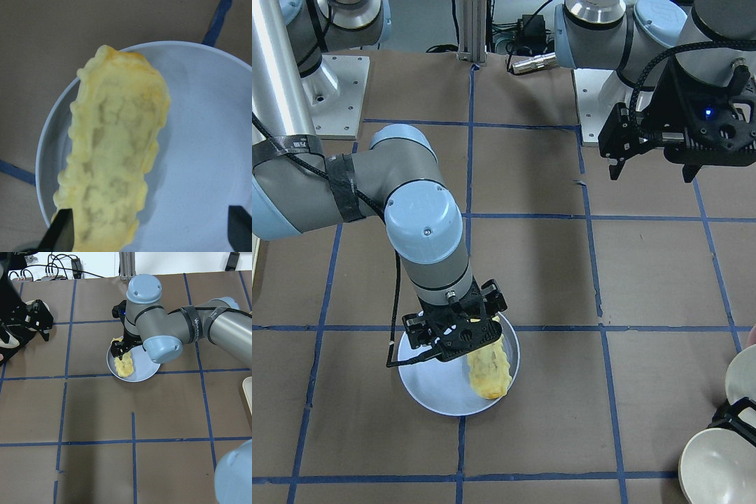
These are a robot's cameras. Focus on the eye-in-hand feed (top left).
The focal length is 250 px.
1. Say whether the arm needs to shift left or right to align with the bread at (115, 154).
The side of the gripper that the bread at (115, 154) is on is the left.
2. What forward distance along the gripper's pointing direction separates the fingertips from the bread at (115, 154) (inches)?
The remaining forward travel before the fingers are even with the bread at (115, 154) is 0.4 in.
